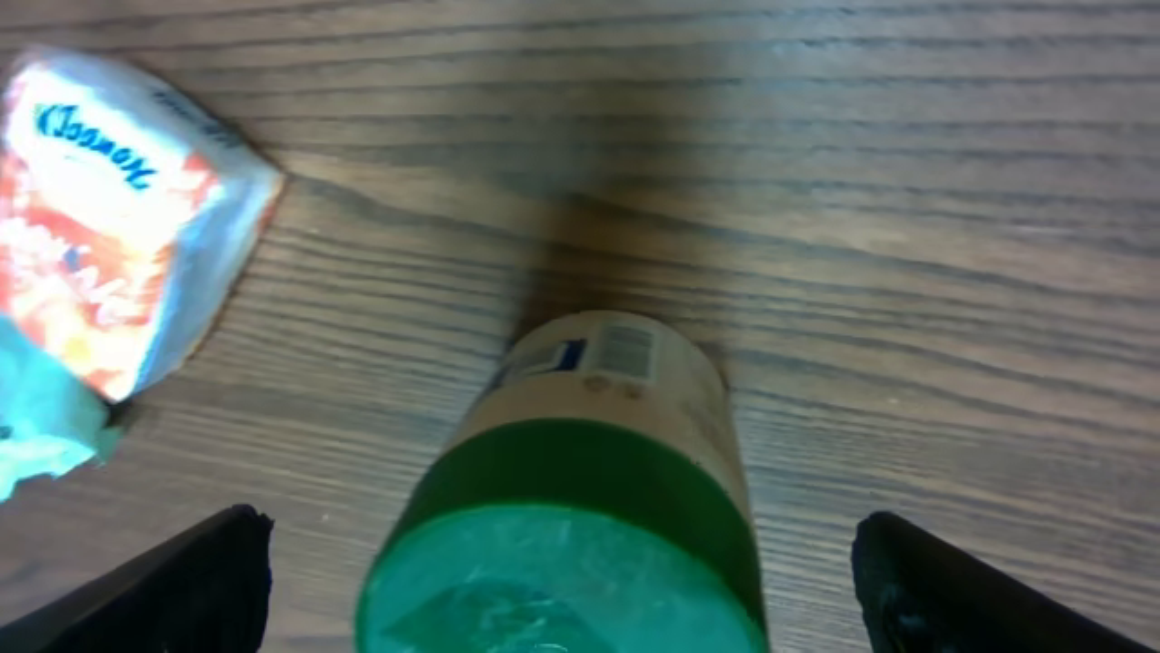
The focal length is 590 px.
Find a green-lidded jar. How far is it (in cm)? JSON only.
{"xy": [570, 546], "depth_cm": 7.9}
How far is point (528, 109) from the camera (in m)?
0.14
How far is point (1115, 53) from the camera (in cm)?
12.2
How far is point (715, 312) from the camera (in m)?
0.15
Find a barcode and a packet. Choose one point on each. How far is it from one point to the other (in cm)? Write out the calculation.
Barcode: at (622, 356), depth: about 12.8 cm
Packet: at (138, 189), depth: about 13.1 cm
Offset across the image: about 11.5 cm
Depth offset = 13.1 - 12.8 = 0.3 cm
Distance = sqrt(offset across the image^2 + depth offset^2) = sqrt(11.5^2 + 0.3^2) = 11.5 cm
